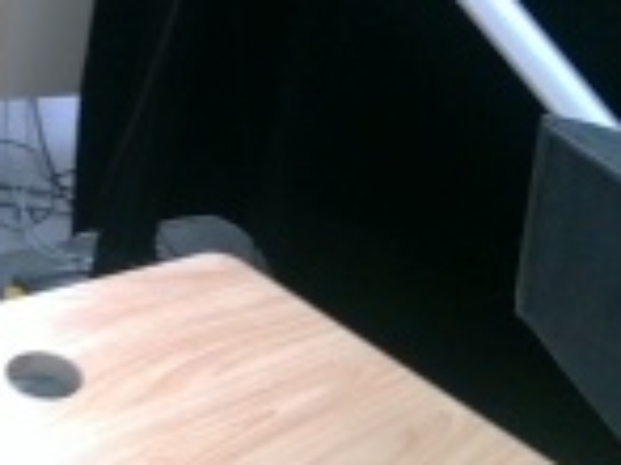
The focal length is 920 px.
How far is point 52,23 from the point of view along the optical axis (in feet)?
5.769

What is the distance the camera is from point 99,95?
1.635m

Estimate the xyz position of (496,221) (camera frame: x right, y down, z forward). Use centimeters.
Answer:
(26.9, -2.1, 145.9)

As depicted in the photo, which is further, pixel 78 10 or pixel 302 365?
pixel 78 10

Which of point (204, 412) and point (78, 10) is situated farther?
point (78, 10)

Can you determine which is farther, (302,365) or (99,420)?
(302,365)

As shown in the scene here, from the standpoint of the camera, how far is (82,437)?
0.536 metres

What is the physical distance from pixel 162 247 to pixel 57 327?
1.171m

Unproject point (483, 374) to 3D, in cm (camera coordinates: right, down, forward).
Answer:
(25.5, 21.3, 152.3)

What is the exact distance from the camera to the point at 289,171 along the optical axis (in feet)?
5.688

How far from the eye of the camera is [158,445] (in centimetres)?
54.9

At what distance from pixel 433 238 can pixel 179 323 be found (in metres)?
0.913

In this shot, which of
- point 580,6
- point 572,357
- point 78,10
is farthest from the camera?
point 78,10

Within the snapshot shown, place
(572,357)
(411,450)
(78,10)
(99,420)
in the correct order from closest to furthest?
(572,357) → (99,420) → (411,450) → (78,10)

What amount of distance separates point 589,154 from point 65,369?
1.741 feet

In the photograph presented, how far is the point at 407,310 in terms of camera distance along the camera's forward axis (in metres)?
1.606

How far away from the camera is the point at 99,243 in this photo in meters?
1.758

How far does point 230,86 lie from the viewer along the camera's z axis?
171.9cm

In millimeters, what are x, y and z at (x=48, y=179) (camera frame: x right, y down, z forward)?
(-602, -118, 2045)

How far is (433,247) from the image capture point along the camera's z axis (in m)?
1.547

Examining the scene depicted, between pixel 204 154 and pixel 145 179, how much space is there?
0.143 meters

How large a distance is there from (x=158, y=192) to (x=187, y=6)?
373 mm

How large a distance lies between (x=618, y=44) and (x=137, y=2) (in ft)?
2.553
